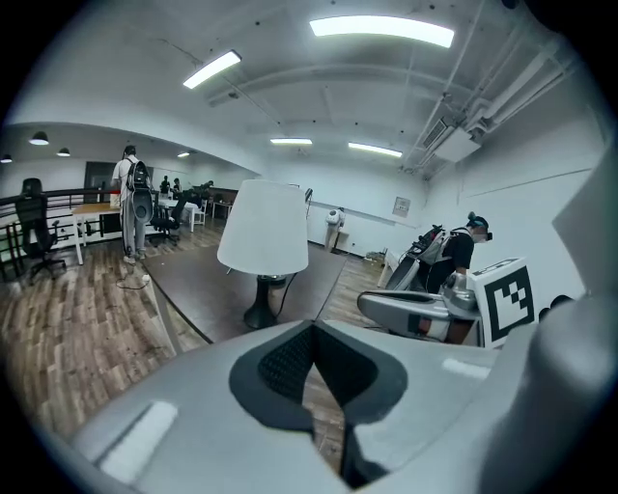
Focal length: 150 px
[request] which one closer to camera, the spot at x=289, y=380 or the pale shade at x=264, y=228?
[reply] It looks like the spot at x=289, y=380 is nearer.
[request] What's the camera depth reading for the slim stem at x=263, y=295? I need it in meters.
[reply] Estimated at 0.362 m.
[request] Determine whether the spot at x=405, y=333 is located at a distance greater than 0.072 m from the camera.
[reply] Yep
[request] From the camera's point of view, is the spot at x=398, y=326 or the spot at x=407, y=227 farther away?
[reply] The spot at x=407, y=227 is farther.
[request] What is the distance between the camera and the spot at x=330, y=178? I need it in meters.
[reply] Roughly 3.891 m.
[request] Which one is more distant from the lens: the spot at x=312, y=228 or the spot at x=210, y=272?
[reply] It would be the spot at x=312, y=228.
